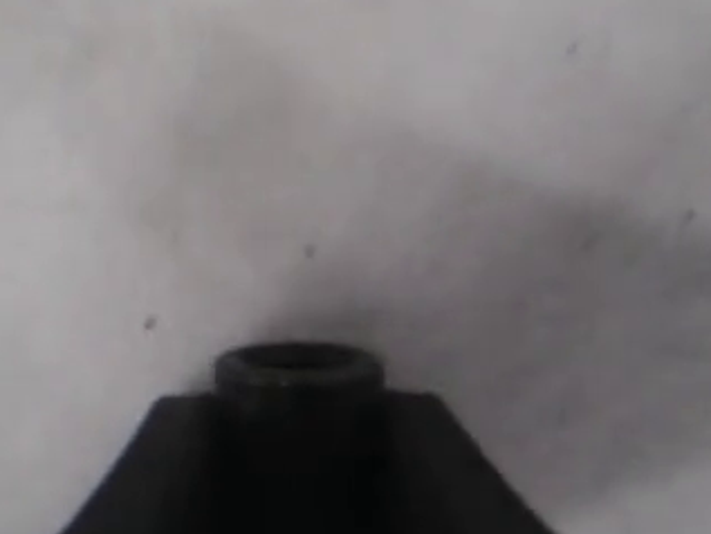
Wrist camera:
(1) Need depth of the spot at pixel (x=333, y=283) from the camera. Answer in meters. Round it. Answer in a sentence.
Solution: Seen from the camera, the spot at pixel (x=333, y=283) lies at a depth of 0.14 m.
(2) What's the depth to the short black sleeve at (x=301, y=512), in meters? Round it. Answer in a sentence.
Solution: The estimated depth of the short black sleeve at (x=301, y=512) from the camera is 0.11 m.
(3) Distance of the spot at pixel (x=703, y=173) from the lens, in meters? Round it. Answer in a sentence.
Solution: As far as I can tell, the spot at pixel (x=703, y=173) is 0.14 m from the camera.
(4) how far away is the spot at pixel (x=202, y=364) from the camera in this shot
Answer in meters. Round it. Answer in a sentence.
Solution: Looking through the camera, the spot at pixel (x=202, y=364) is about 0.14 m away.
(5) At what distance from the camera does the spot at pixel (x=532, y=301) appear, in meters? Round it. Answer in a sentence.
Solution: Seen from the camera, the spot at pixel (x=532, y=301) lies at a depth of 0.14 m.
